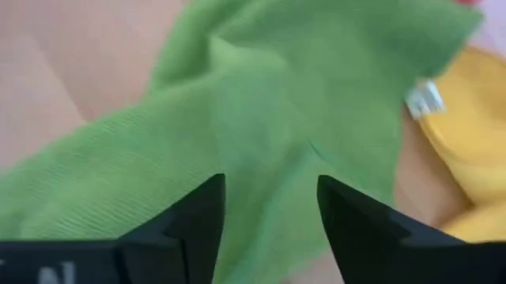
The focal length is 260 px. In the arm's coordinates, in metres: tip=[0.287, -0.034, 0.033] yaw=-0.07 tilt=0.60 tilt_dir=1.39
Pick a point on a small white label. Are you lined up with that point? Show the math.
Small white label: at (424, 100)
Where the gripper would land if lowered vertically: (267, 190)
Offset right in the picture ~ 0.107 m
Offset up in the picture ~ 0.061 m
Picture right, in the arm's axes = (cos(yaw), sin(yaw)) = (cos(-0.07), sin(-0.07)) = (0.998, -0.070)
Picture up, in the arm's axes = (-sin(yaw), cos(yaw)) = (0.070, 0.998)
Move = offset right * picture right + offset up * picture up = 0.107 * (0.998, -0.070) + 0.061 * (0.070, 0.998) = (0.111, 0.053) m
Goal = tip + move = (0.287, -0.034) + (0.111, 0.053) = (0.398, 0.019) m
Distance to move = sqrt(0.111**2 + 0.053**2) = 0.123 m
Lined up (within 0.02 m)? 0.123 >= 0.02, so no
